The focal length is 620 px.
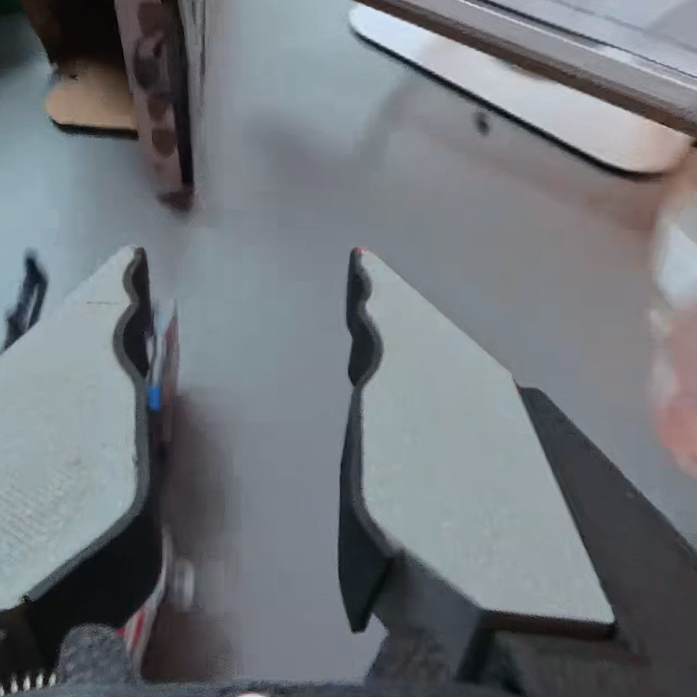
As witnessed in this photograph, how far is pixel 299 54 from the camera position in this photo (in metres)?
0.397

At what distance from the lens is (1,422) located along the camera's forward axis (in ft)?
0.259

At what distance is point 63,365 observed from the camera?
3.55 inches

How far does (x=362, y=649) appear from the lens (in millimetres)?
214

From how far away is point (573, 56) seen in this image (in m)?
0.300

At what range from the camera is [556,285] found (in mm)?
322

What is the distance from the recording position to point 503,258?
1.068ft
